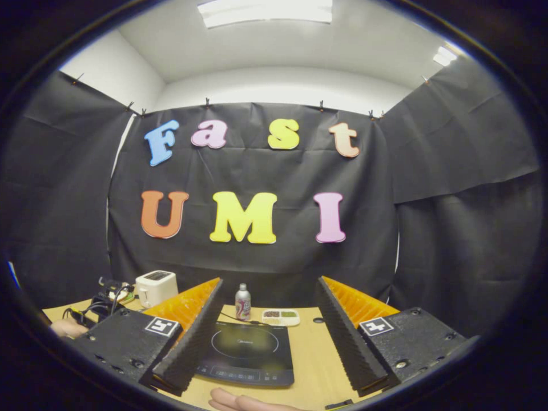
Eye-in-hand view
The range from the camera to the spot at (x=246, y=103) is 121.2 centimeters.
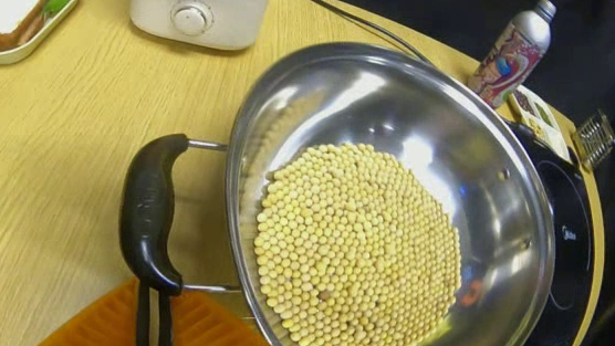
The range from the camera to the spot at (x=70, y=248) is 15.1 centimeters.
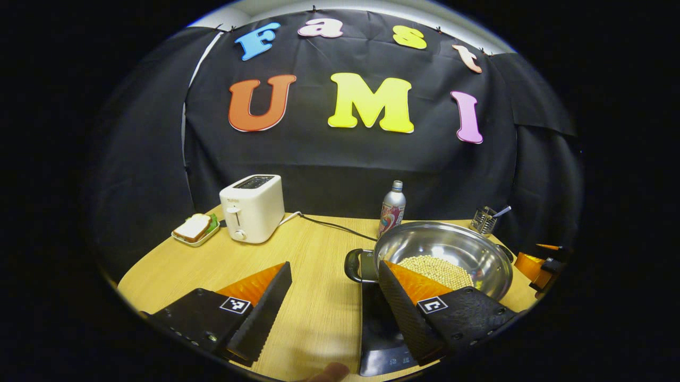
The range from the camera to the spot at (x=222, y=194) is 34.6 centimeters.
